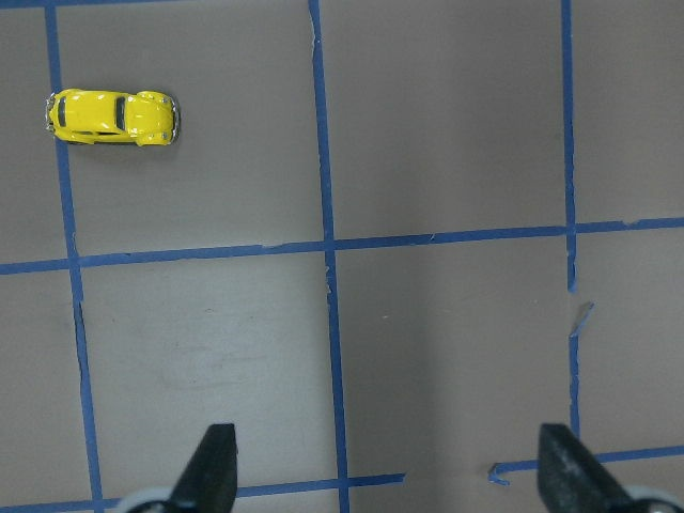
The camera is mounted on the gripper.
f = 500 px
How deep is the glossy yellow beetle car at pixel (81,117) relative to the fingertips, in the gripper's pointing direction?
~0.287 m

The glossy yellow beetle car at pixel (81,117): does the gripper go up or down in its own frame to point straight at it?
up

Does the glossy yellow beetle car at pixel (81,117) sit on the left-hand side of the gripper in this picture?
yes

